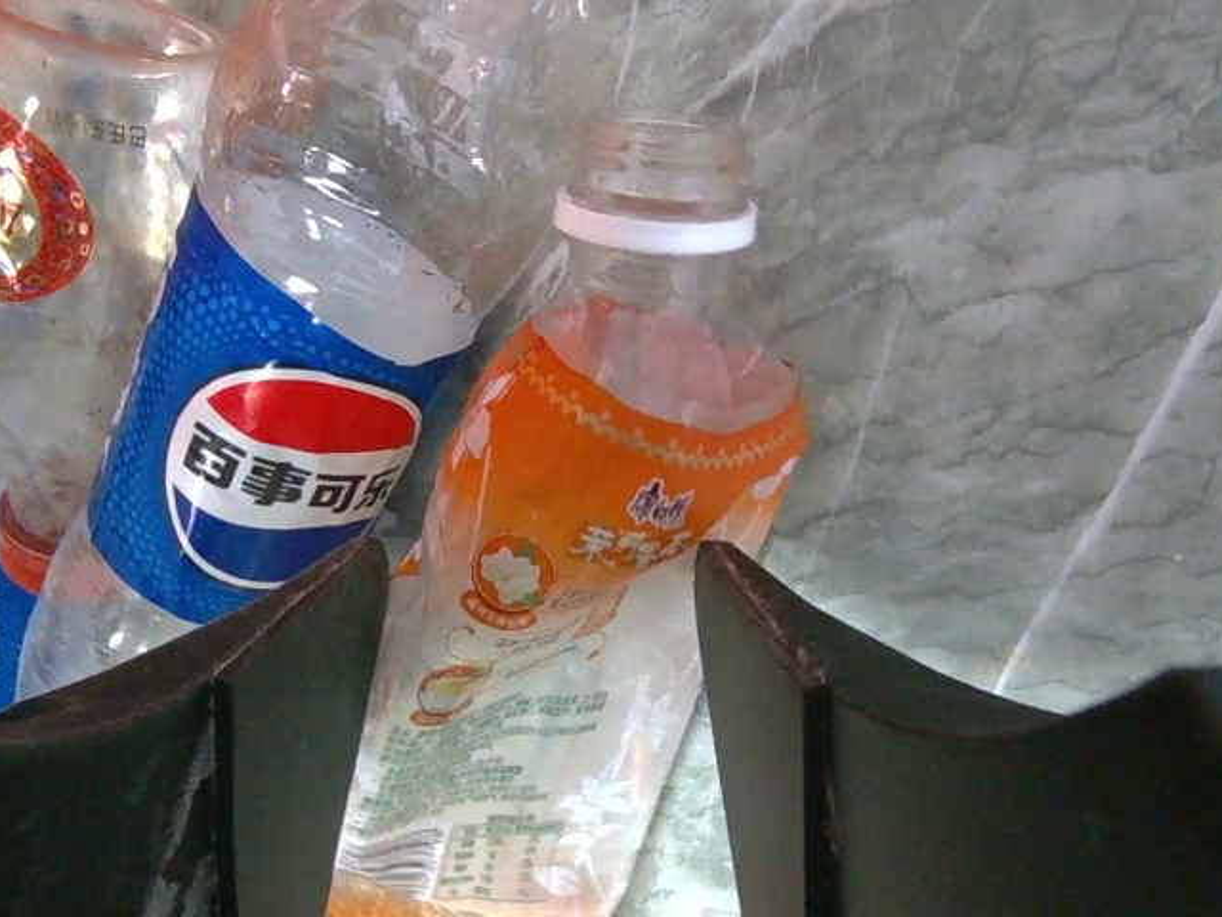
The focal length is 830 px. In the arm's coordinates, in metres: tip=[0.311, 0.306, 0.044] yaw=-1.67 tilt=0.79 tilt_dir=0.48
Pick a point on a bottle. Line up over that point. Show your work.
Bottle: at (342, 268)
Spot straight below the gripper: (542, 558)
Gap right in the picture ~ -0.028 m
Gap up in the picture ~ 0.051 m
Picture right, in the arm's axes = (cos(yaw), sin(yaw)) = (cos(-1.67), sin(-1.67)) = (-0.099, -0.995)
Picture up, in the arm's axes = (-sin(yaw), cos(yaw)) = (0.995, -0.099)
Move = gap right * picture right + gap up * picture up = -0.028 * (-0.099, -0.995) + 0.051 * (0.995, -0.099) = (0.054, 0.023) m
Target = tip + move = (0.311, 0.306) + (0.054, 0.023) = (0.365, 0.329) m
Distance to move = sqrt(0.054**2 + 0.023**2) = 0.059 m
Lined up to begin with (within 0.02 m)? 0.059 >= 0.02, so no
